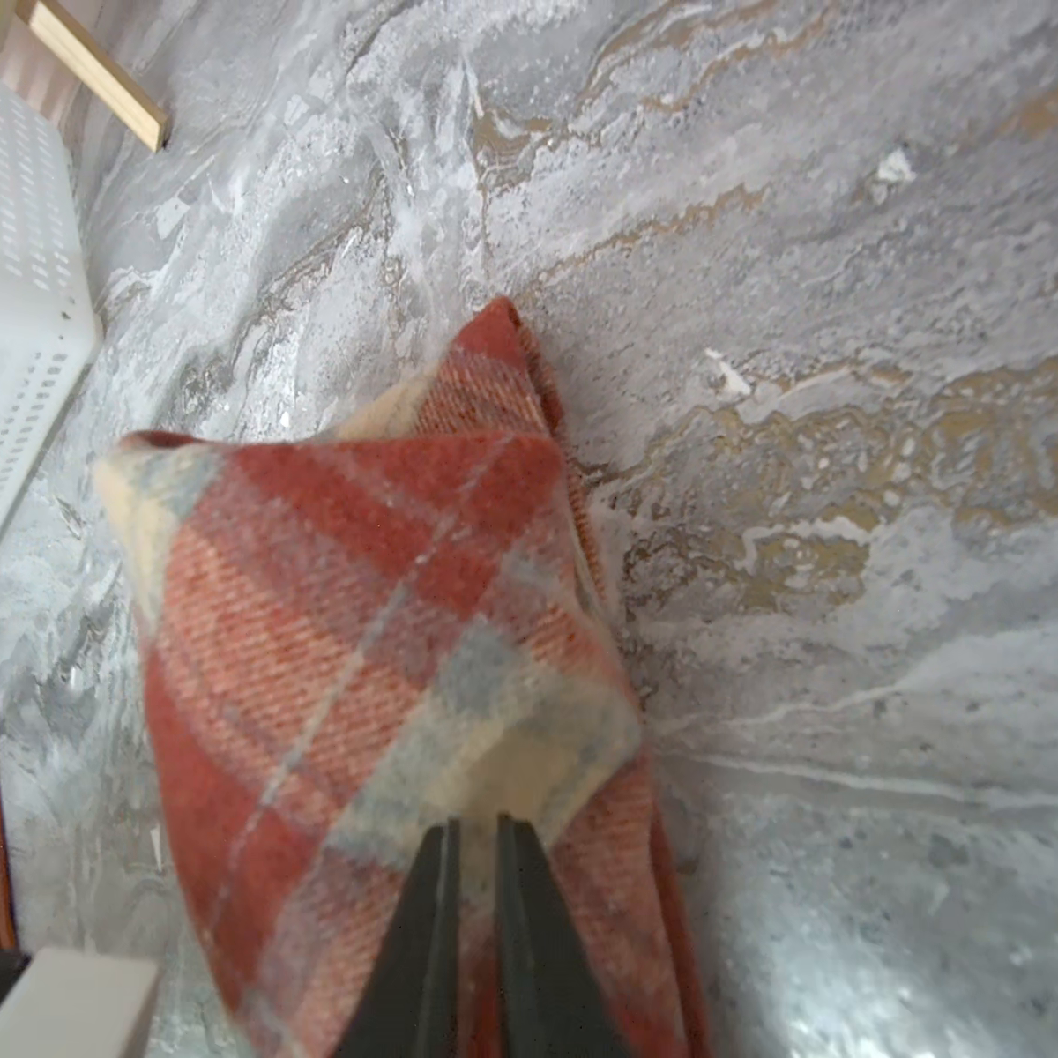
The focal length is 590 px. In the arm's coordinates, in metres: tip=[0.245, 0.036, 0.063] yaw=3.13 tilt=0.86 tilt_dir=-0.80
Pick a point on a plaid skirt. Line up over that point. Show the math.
Plaid skirt: at (385, 622)
Going straight down, the gripper lands at: (493, 860)
Gap right in the image ≈ -0.021 m
Gap up in the image ≈ 0.035 m
Image right, in the arm's axes = (cos(yaw), sin(yaw)) = (cos(3.13), sin(3.13)) = (-1.000, 0.012)
Image up, in the arm's axes = (-sin(yaw), cos(yaw)) = (-0.012, -1.000)
Move = gap right · image right + gap up · image up = -0.021 · (-1.000, 0.012) + 0.035 · (-0.012, -1.000) = (0.021, -0.035) m
Target = tip + move = (0.245, 0.036) + (0.021, -0.035) = (0.266, 0.001) m
Length of the move = √(0.021² + (-0.035)²) = 0.041 m
Already lined up (within 0.02 m)? 0.041 ≥ 0.02, so no
